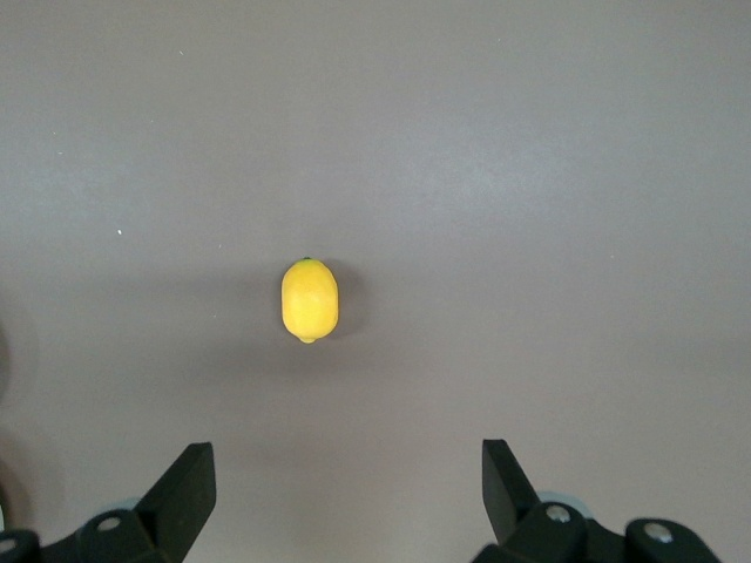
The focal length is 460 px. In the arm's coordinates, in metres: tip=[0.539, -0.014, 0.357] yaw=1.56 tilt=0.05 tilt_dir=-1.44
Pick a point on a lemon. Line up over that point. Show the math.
Lemon: pixel (309, 284)
Where the gripper would land: (381, 296)
Gap right in the picture ≈ -0.071 m
Gap up in the picture ≈ 0.022 m
Picture right, in the arm's axes = (cos(yaw), sin(yaw)) = (cos(1.56), sin(1.56)) = (0.011, 1.000)
Picture up, in the arm's axes = (-sin(yaw), cos(yaw)) = (-1.000, 0.011)
Move = gap right · picture right + gap up · picture up = -0.071 · (0.011, 1.000) + 0.022 · (-1.000, 0.011) = (-0.023, -0.071) m
Target = tip + move = (0.539, -0.014) + (-0.023, -0.071) = (0.516, -0.085) m
Length of the move = √((-0.023)² + (-0.071)²) = 0.075 m
Lined up before moving (within 0.02 m)? 0.075 ≥ 0.02, so no
